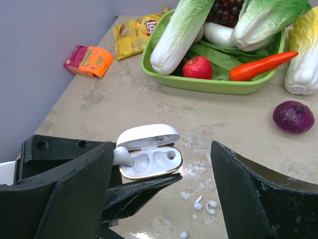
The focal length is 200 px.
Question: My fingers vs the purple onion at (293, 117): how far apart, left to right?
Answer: Right 269 mm

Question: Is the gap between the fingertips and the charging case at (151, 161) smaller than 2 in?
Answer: Yes

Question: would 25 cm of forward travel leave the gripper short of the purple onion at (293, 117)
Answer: No

